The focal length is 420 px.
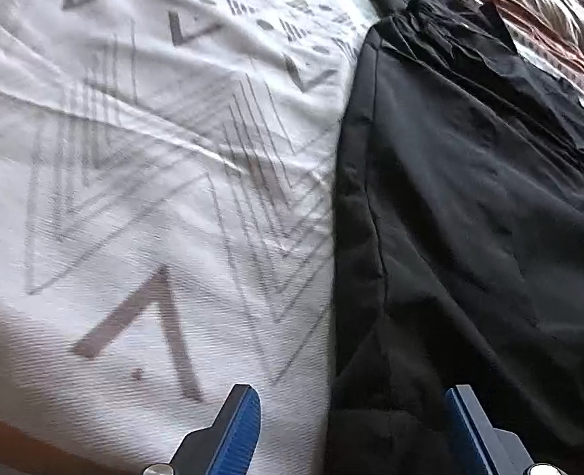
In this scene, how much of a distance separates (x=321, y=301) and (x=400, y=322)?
0.113 ft

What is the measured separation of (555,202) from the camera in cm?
25.2

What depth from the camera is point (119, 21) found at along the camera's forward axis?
0.694 feet

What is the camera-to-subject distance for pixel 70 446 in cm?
8.9

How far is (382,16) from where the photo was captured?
42.6 centimetres

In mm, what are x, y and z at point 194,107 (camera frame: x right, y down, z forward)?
(-47, -62, 188)

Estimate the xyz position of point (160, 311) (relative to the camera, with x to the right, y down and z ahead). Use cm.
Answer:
(-4.0, 2.1, 12.1)

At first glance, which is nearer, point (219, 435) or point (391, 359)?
point (219, 435)

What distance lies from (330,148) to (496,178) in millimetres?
119

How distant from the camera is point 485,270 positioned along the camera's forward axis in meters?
0.17

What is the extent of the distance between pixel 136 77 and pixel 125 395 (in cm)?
15.2

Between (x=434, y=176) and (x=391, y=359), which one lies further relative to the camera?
(x=434, y=176)

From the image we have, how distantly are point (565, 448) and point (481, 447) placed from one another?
99 mm

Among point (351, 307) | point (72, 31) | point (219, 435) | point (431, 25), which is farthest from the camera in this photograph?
point (431, 25)

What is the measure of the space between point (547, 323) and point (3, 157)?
0.793 feet

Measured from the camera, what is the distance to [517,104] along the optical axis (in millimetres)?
369

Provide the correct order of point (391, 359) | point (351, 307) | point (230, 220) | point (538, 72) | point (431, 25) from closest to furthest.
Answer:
1. point (391, 359)
2. point (351, 307)
3. point (230, 220)
4. point (431, 25)
5. point (538, 72)

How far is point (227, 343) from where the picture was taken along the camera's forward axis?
0.404 feet

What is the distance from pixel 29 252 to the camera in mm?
113

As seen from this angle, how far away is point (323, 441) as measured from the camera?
112 millimetres

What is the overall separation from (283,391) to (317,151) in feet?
0.40

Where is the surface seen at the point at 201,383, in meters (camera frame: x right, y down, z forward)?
(-0.026, 0.040, 0.110)

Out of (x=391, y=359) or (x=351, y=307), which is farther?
(x=351, y=307)
